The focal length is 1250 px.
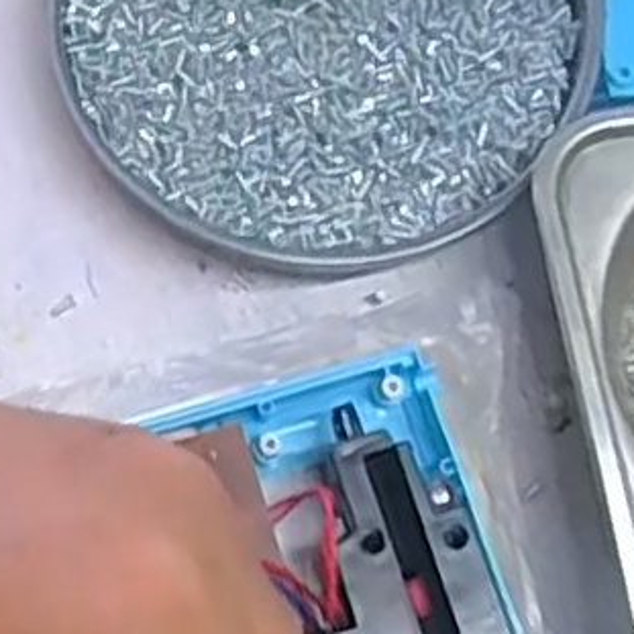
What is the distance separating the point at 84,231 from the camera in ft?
1.04

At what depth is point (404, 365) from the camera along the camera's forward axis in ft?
0.89

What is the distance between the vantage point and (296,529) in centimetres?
26.6

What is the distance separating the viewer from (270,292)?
31.4cm

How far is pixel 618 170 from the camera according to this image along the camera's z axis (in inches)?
11.41

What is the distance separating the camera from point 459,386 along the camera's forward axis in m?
0.28

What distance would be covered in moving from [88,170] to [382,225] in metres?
0.08

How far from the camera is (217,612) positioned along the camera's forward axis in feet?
0.59

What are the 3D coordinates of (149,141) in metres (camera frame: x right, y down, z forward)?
(-0.042, -0.044, 0.309)

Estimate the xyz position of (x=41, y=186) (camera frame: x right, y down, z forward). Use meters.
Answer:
(-0.072, -0.034, 0.318)

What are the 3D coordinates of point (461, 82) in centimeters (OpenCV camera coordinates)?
(3.6, -5.9, 31.5)

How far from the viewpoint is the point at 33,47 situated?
0.33 meters

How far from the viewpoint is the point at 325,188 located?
12.20 inches
